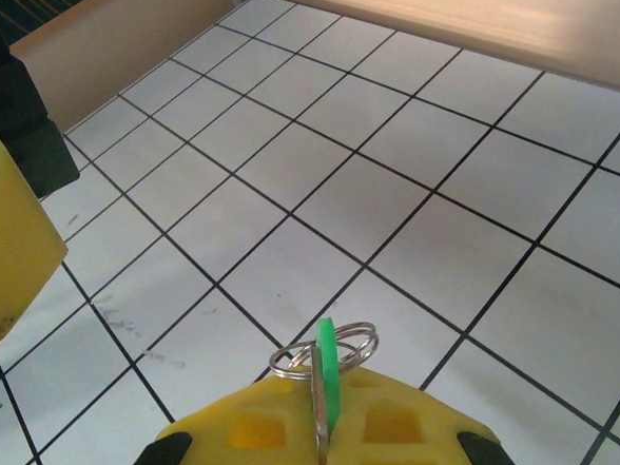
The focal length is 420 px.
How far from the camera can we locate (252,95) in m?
0.553

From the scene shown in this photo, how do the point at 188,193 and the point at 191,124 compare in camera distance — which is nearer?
the point at 188,193

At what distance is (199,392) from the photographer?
33.7 centimetres

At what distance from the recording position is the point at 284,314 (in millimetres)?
358

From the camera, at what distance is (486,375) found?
0.955 feet

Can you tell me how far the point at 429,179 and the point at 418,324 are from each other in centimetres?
14.8

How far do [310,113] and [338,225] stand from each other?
174 mm

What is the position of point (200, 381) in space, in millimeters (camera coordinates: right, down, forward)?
(-90, 123, 342)

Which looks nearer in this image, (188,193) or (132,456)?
(132,456)

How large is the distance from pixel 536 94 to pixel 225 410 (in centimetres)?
46.9

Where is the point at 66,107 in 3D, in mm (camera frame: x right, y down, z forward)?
(-375, -193, 641)

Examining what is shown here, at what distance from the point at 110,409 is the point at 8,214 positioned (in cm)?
32.3

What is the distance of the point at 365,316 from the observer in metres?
0.339

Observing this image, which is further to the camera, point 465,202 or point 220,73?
point 220,73

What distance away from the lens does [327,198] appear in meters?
0.420

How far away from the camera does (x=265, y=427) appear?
0.071 m

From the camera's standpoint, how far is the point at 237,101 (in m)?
0.552

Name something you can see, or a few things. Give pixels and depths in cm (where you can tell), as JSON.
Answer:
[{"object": "key", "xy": [327, 376], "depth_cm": 6.9}, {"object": "thin silvery keyring", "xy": [345, 342]}]
